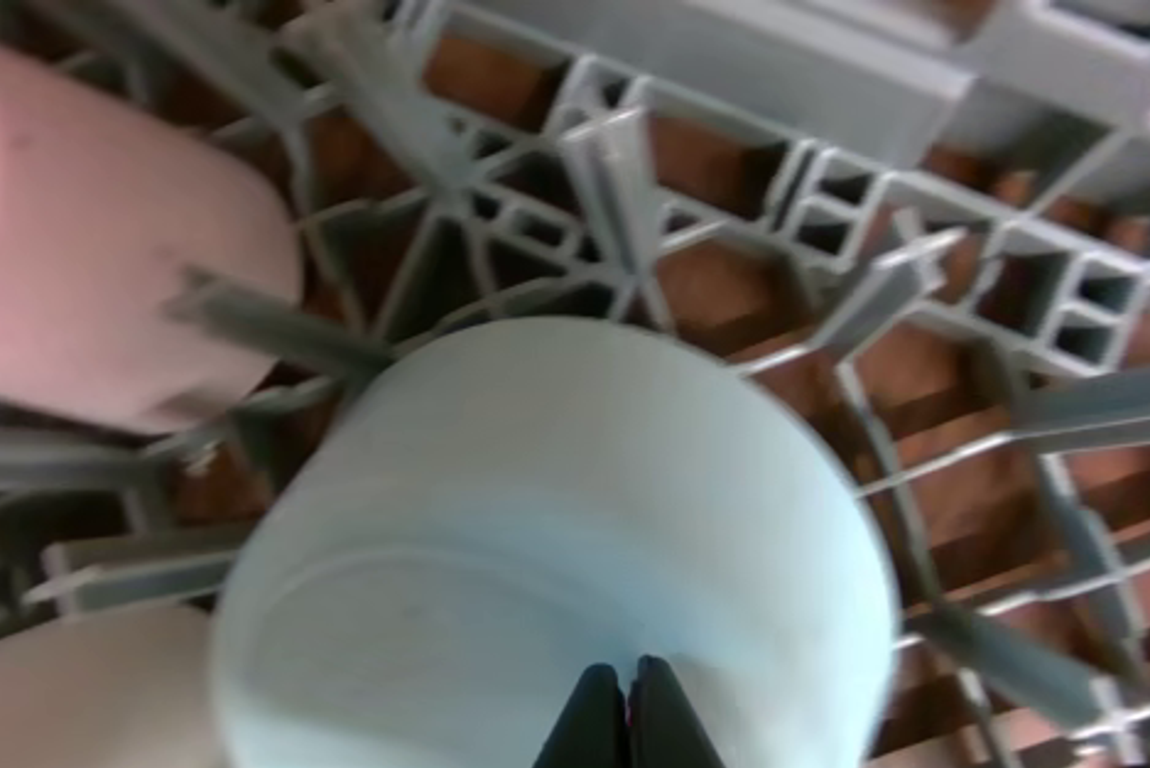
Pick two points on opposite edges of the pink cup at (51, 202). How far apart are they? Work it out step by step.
True span ≈ 6.3 cm
Edges: (1, 399), (82, 86)
Apparent span = √((82 − 1)² + (399 − 86)²) = 323 px
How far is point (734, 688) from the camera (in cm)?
10.7
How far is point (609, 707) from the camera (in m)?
0.080
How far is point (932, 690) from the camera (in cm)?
20.5
